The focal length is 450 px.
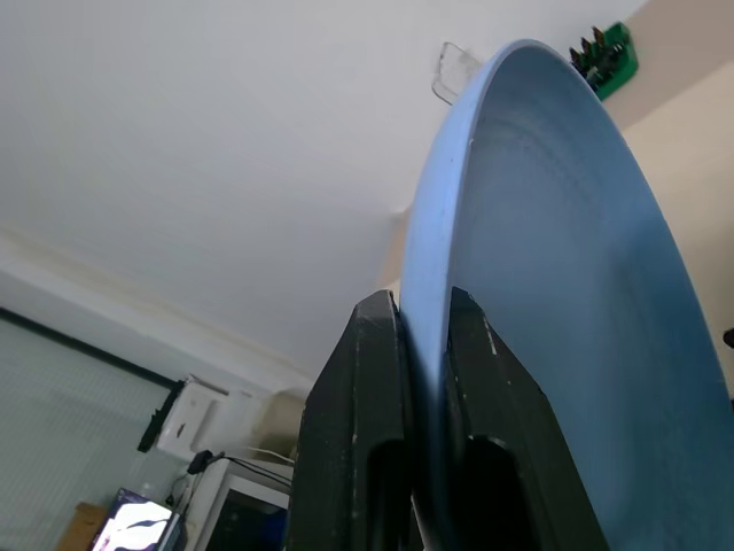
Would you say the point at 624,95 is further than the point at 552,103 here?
Yes

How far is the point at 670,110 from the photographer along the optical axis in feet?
1.24

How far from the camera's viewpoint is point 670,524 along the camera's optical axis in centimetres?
15.4

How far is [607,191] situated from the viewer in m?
0.19

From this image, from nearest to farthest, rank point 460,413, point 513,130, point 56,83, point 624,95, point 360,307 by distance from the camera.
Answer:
point 460,413 < point 360,307 < point 513,130 < point 624,95 < point 56,83

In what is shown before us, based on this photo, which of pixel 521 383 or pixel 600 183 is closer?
pixel 521 383

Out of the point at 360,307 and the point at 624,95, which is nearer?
the point at 360,307

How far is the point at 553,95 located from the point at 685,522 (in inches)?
6.03

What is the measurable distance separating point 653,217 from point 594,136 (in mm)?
54

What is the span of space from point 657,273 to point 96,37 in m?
0.89

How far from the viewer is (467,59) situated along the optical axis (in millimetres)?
587

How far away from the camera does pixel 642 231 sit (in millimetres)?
200

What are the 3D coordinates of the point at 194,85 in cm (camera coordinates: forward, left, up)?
(76.5, 28.6, 32.5)

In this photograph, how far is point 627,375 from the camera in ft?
0.61

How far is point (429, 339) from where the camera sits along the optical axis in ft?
0.23

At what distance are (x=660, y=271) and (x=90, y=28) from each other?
2.958 ft

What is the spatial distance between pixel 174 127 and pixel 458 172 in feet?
2.88

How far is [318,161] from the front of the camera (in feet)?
2.71

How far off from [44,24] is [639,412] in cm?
99.1

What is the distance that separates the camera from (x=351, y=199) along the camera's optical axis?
2.901 ft

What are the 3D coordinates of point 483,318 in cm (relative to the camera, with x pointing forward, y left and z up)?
(7.4, -2.0, -0.7)

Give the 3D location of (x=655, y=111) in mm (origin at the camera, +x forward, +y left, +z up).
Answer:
(394, -260, 145)

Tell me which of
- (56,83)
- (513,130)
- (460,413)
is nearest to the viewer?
(460,413)
